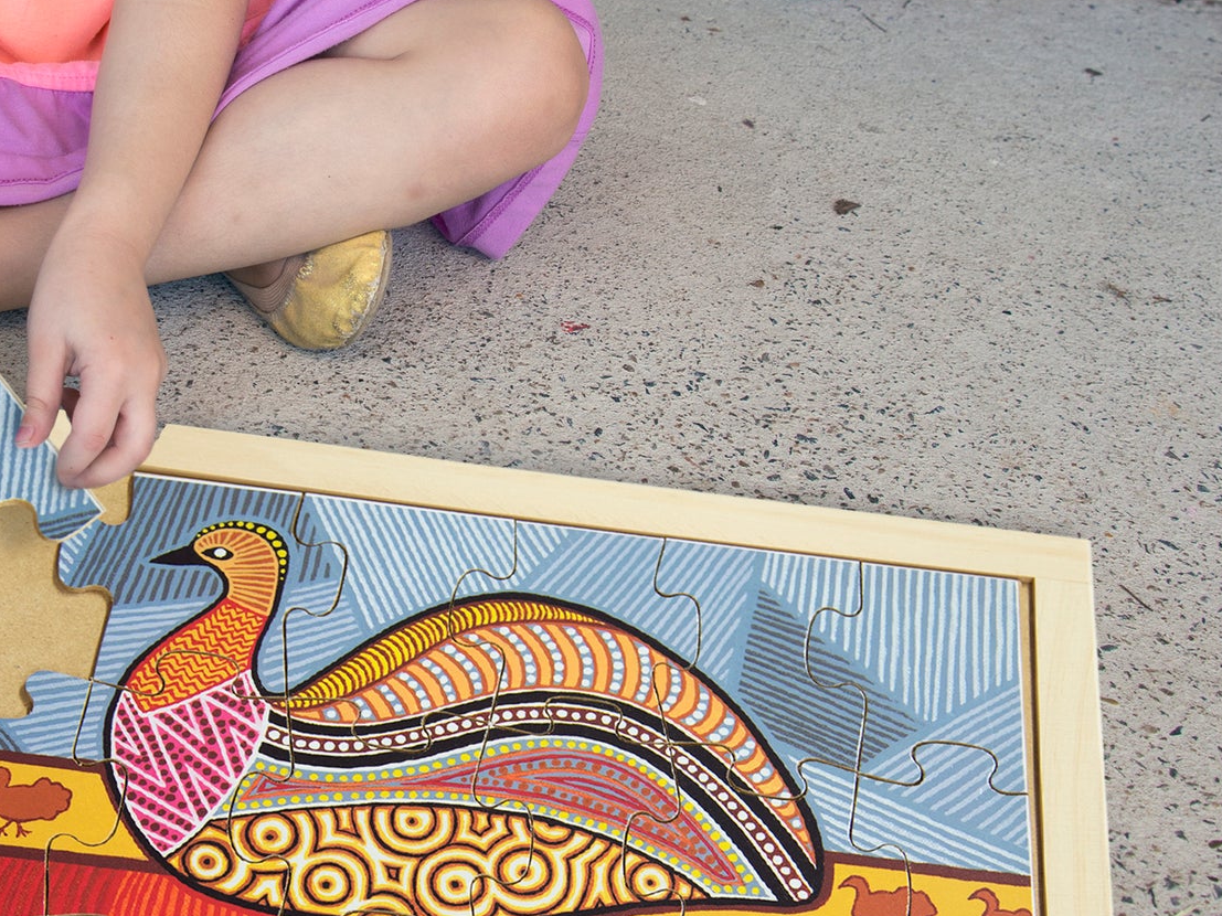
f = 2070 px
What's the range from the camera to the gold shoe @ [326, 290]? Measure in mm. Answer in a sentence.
From the lens, the gold shoe @ [326, 290] is about 816 millimeters away.
